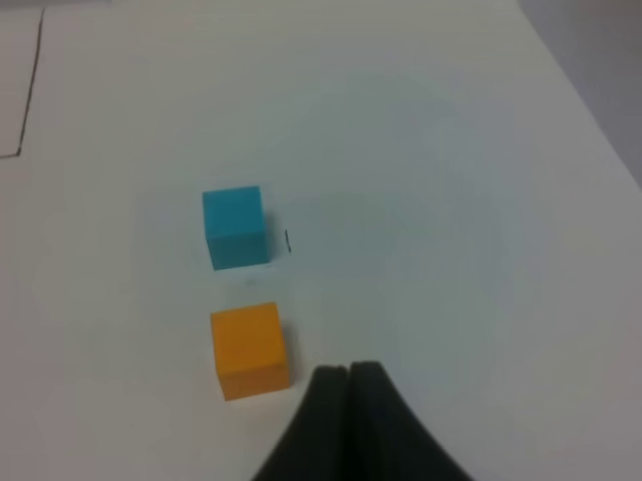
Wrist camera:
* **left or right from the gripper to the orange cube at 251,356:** Left
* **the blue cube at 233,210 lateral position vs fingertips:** 6.2 centimeters left
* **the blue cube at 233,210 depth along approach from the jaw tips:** 29.0 centimeters
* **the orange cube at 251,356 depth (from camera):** 34.7 centimeters
